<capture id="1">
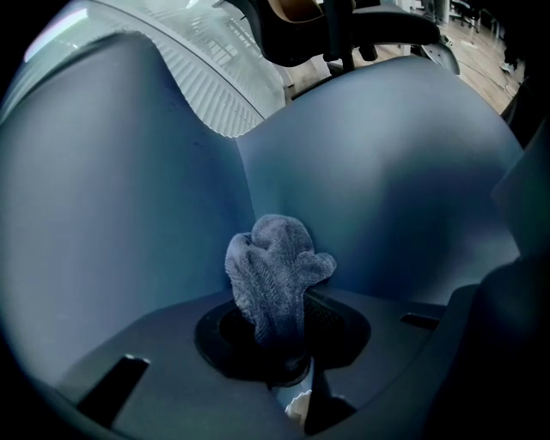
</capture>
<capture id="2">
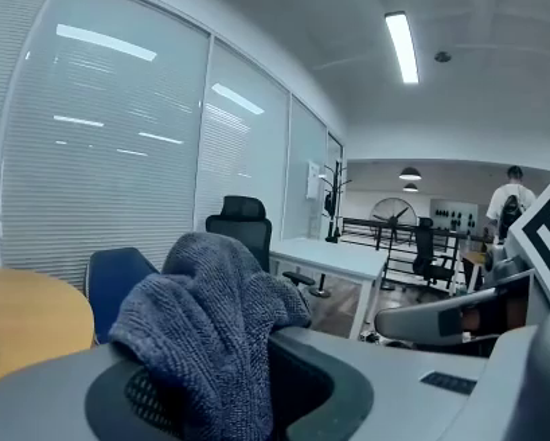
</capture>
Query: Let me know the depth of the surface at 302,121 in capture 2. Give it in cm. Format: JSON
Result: {"result_cm": 228.7}
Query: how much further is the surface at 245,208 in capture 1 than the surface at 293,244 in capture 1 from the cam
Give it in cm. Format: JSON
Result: {"result_cm": 2.8}
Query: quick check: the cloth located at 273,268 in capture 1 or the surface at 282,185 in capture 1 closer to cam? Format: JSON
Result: {"result": "cloth located at 273,268 in capture 1"}
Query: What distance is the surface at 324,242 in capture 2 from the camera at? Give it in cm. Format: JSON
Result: {"result_cm": 218.1}
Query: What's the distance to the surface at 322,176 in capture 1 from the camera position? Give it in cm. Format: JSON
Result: {"result_cm": 11.1}
